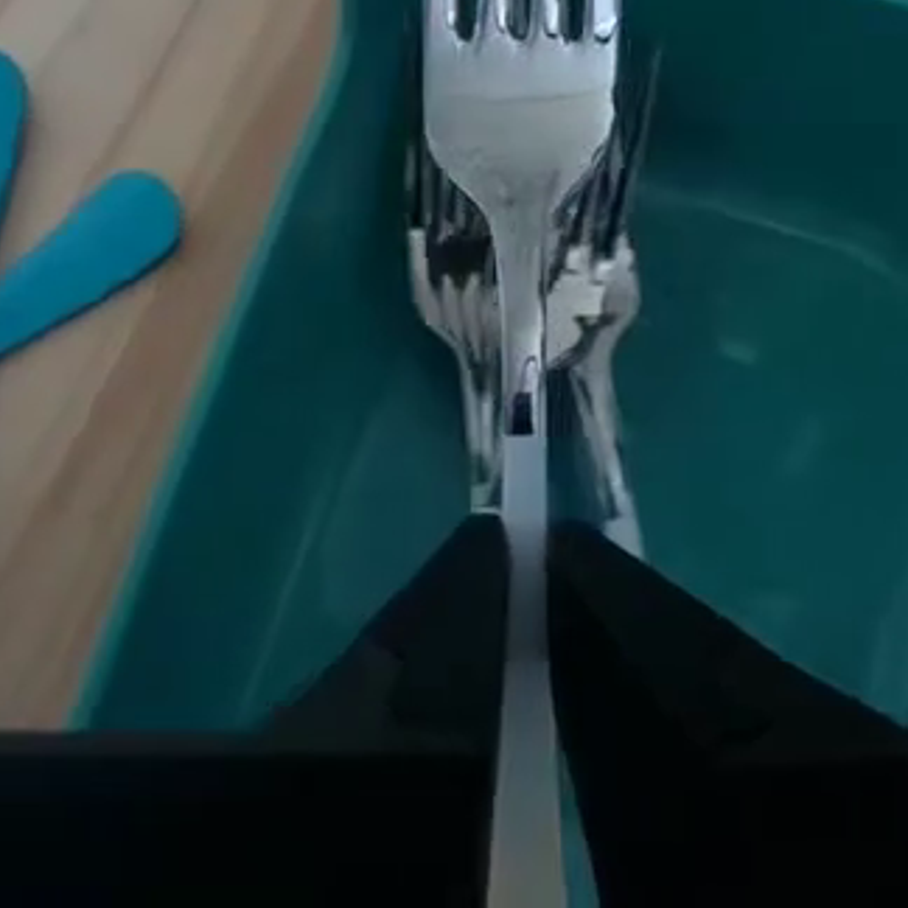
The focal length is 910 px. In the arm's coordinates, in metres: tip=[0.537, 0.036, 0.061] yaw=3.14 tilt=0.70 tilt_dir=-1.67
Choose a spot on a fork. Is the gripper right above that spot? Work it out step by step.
Fork: pixel (519, 71)
Going straight down, the gripper lands at: (486, 629)
Gap right in the image ≈ -0.003 m
Gap up in the image ≈ 0.056 m
Image right, in the arm's axes = (cos(yaw), sin(yaw)) = (cos(3.14), sin(3.14)) = (-1.000, 0.002)
Image up, in the arm's axes = (-sin(yaw), cos(yaw)) = (-0.002, -1.000)
Move = gap right × image right + gap up × image up = -0.003 × (-1.000, 0.002) + 0.056 × (-0.002, -1.000) = (0.003, -0.056) m
New position = tip + move = (0.537, 0.036) + (0.003, -0.056) = (0.540, -0.020) m
Length of the move = √(0.003² + (-0.056)²) = 0.056 m
Lined up (within 0.02 m)? 0.056 ≥ 0.02, so no
